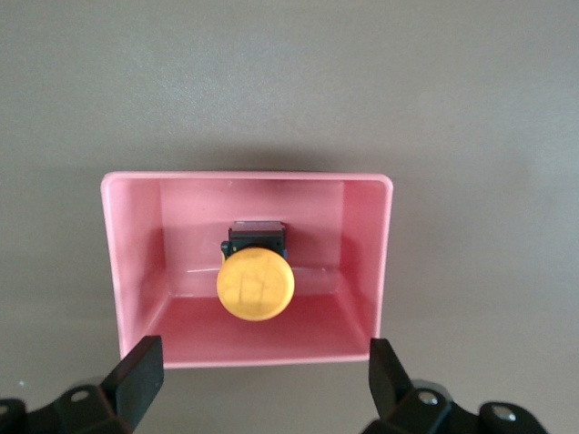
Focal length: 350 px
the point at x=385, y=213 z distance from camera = 18.7 cm
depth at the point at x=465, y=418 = 10.1 cm
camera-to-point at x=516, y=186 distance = 26.4 cm
